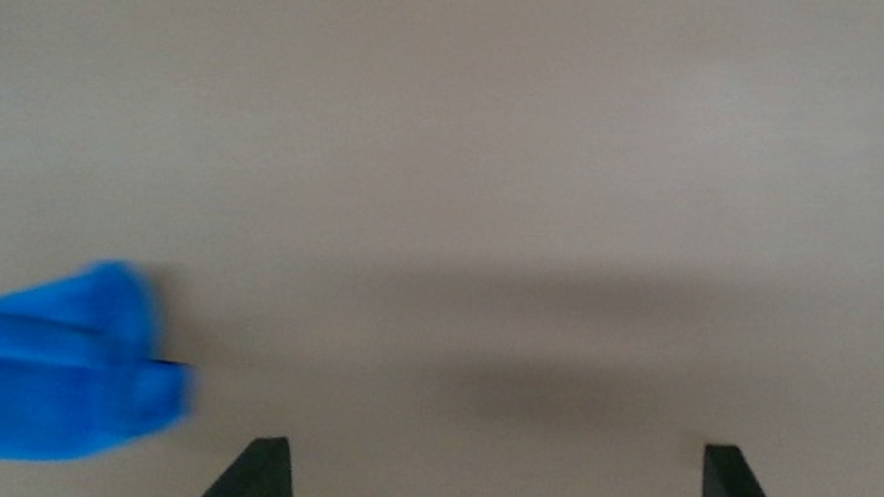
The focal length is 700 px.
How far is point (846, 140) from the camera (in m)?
0.440
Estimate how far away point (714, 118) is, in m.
0.455
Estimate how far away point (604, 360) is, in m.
0.467
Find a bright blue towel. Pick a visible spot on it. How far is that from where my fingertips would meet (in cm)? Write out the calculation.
Where the fingertips would meet: at (502, 456), depth ≈ 16.4 cm
Bright blue towel: at (67, 380), depth ≈ 46.6 cm
Forward = object depth − fingertip depth = 46.6 − 16.4 = 30.2 cm
Right of the fingertips ≈ -31.2 cm
Down from the fingertips ≈ 6.1 cm
Total distance = √(forward² + right² + down²) = √(30.2² + (-31.2)² + 6.1²) = 43.8 cm
